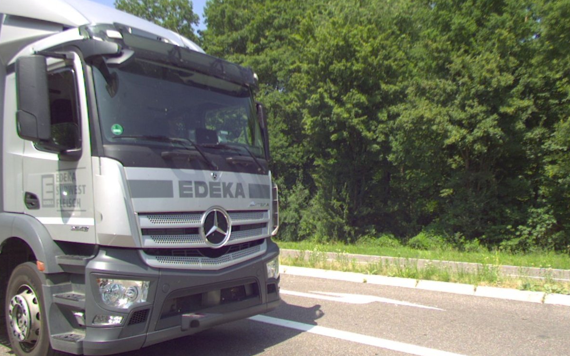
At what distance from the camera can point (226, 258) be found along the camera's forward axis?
4608 mm

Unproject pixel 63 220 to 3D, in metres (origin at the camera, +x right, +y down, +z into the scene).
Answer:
(-1.87, 0.35, 3.94)

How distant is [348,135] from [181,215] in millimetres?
21700

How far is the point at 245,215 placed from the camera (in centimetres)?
492

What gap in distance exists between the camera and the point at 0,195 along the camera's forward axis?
15.9 ft

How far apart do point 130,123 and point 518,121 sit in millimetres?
19841

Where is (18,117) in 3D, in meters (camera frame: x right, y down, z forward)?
(-2.51, -0.55, 4.43)

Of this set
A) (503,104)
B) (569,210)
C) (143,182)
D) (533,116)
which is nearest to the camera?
(143,182)

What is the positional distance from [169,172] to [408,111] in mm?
21043

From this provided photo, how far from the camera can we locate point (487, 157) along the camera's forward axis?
78.1 feet

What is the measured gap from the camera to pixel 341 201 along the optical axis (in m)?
27.4

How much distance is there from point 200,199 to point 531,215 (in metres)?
22.2

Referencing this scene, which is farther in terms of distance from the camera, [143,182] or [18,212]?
[18,212]

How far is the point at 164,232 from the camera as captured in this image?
4.08 meters

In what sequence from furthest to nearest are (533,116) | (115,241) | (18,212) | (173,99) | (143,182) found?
1. (533,116)
2. (173,99)
3. (18,212)
4. (143,182)
5. (115,241)

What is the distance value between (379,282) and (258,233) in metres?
4.59

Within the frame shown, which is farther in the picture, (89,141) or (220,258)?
(220,258)

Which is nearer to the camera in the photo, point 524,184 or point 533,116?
point 524,184

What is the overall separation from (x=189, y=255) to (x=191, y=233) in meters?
0.27

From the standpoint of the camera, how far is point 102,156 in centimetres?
379

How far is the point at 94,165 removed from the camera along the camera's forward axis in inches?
149

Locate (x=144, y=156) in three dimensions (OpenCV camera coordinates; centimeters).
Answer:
(-120, -17, 404)

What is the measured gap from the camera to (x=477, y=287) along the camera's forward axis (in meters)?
7.97
